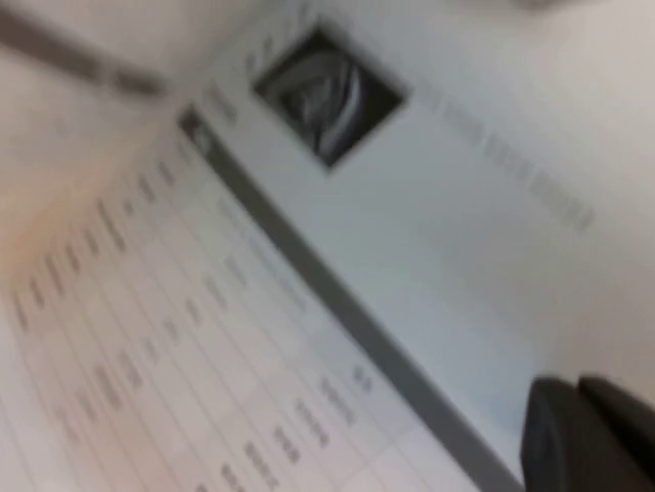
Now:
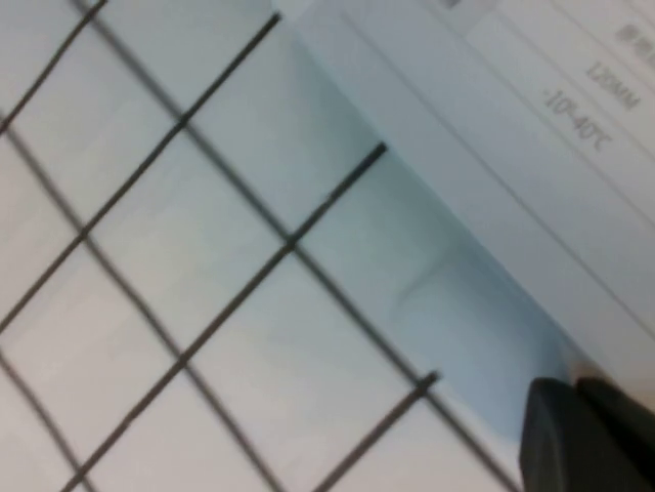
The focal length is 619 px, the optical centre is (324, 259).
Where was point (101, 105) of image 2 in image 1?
out of view
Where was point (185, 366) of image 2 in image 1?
out of view
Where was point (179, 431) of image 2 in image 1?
out of view
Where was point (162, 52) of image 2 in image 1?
out of view
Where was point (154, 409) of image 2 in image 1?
out of view
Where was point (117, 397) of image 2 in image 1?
out of view
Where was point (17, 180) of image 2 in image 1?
out of view
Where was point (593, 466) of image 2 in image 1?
on the gripper
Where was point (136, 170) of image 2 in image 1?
out of view
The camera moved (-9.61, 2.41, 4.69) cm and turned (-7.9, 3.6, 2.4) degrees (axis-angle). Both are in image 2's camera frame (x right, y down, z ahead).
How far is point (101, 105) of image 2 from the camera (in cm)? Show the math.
Same point in image 1: out of view, so can't triangulate
Depth ≈ 18.4 cm
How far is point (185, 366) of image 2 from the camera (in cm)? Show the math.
Same point in image 1: out of view, so can't triangulate
Depth ≈ 16.9 cm
